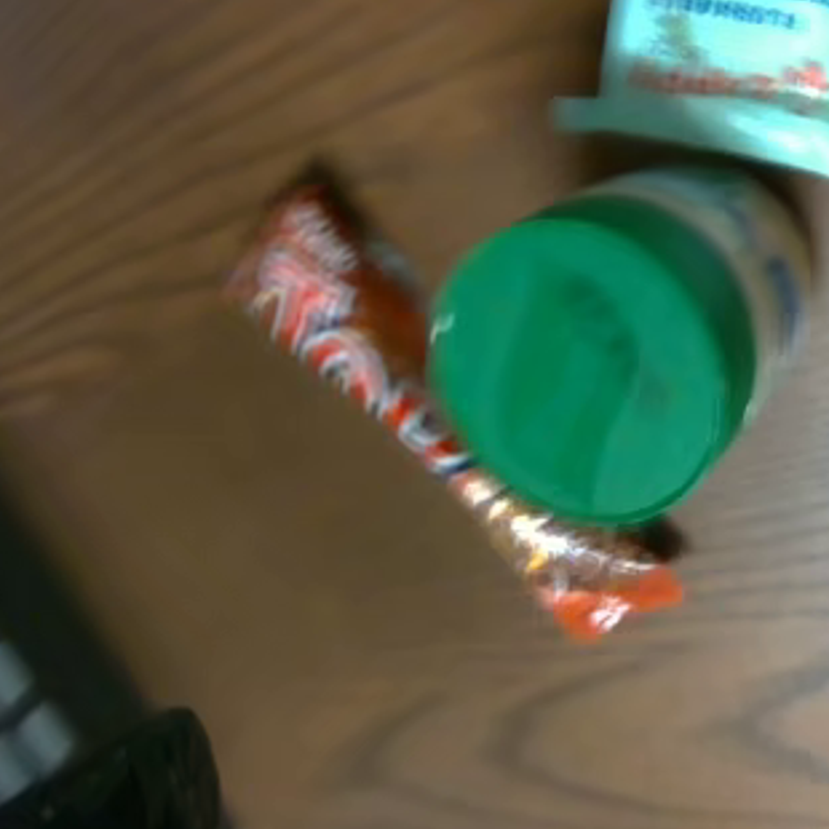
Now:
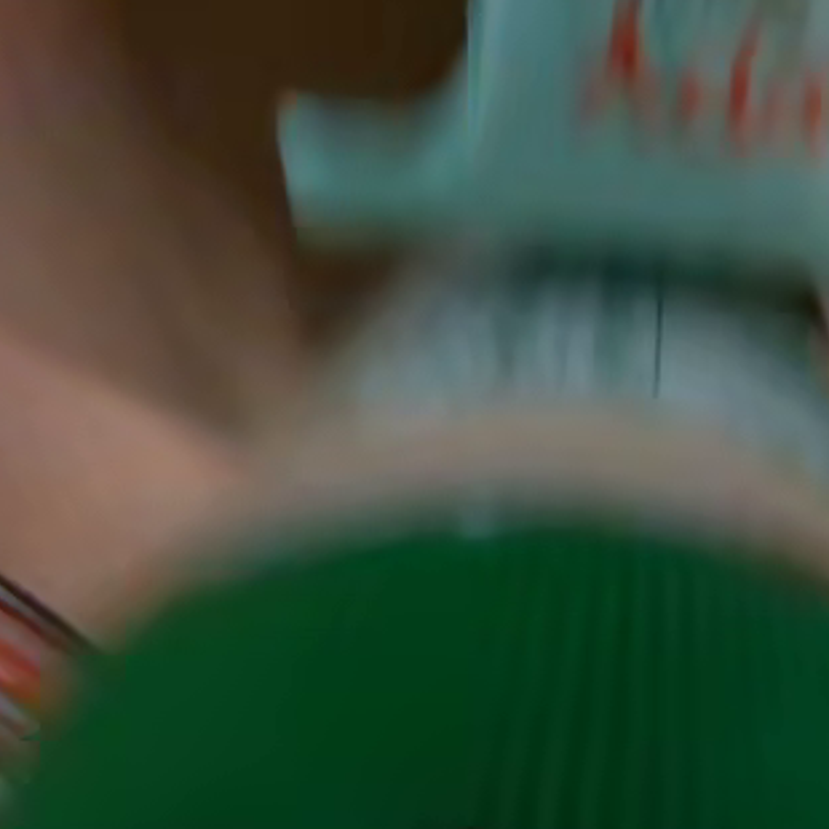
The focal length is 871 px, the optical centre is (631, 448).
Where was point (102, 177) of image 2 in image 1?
[527, 165]
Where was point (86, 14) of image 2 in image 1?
[524, 103]
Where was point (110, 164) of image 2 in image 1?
[530, 159]
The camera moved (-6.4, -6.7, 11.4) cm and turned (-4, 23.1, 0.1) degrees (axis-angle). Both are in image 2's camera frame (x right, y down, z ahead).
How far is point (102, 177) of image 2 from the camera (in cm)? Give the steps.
In image 1: (527, 165)
Lens distortion: small
Corrected for the turn = (527, 165) rotated by (4, -23.1, -0.1) degrees = (120, 48)
Disparity in y = 48 - 177 = -129 px
Pixels from centre = 48 - 448 = -400 px
Depth = (focal length * move down - pixels from centre * move ahead) / disparity = (871 * (-6.7) - (-400) * 11.4) / (-129) = (-5835.7 - (-4560)) / (-129) = -1275.7 / (-129) = 9.9 cm
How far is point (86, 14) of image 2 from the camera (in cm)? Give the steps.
In image 1: (524, 103)
Lens distortion: small
Corrected for the turn = (524, 103) rotated by (4, -23.1, -0.1) degrees = (114, -28)
Disparity in y = -28 - 14 = -42 px
Pixels from centre = -28 - 448 = -476 px
Depth = (focal length * move down - pixels from centre * move ahead) / disparity = (871 * (-6.7) - (-476) * 11.4) / (-42) = (-5835.7 - (-5426.4)) / (-42) = -409.3 / (-42) = 9.7 cm
